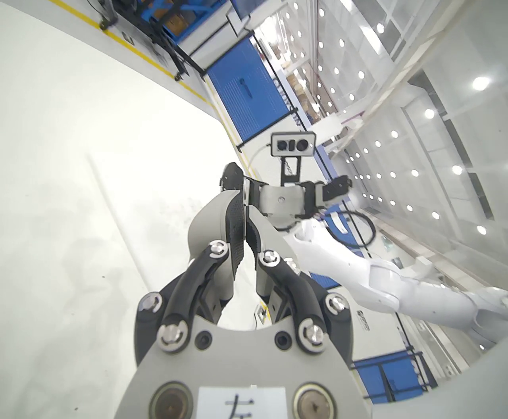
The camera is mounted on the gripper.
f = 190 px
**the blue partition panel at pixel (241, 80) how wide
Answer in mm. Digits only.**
866

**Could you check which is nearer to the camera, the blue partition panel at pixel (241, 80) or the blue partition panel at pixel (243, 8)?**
blue partition panel at pixel (243, 8)

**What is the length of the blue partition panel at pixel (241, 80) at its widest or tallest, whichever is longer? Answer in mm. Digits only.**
1381

